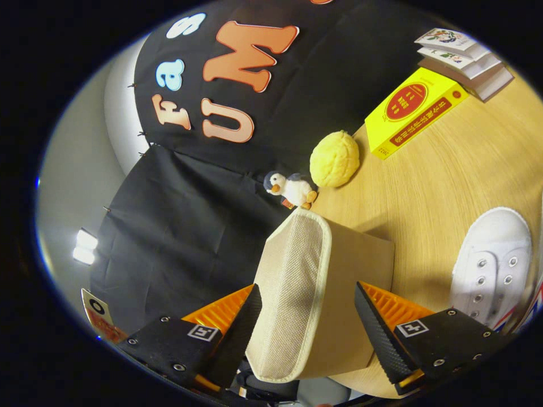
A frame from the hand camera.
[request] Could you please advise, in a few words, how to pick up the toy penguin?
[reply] Grip its body gently
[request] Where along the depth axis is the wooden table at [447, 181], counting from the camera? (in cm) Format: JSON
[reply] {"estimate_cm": 16.4}
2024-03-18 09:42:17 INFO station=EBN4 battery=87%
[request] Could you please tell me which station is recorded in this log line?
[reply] The station recorded in the log line is EBN4.
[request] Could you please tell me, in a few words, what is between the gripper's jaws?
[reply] A beige fabric-covered box
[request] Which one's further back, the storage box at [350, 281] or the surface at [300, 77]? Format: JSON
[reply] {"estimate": "surface at [300, 77]"}
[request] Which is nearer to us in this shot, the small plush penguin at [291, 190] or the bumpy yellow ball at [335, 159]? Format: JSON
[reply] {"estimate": "bumpy yellow ball"}
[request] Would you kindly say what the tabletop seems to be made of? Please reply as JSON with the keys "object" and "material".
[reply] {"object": "tabletop", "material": "wood"}
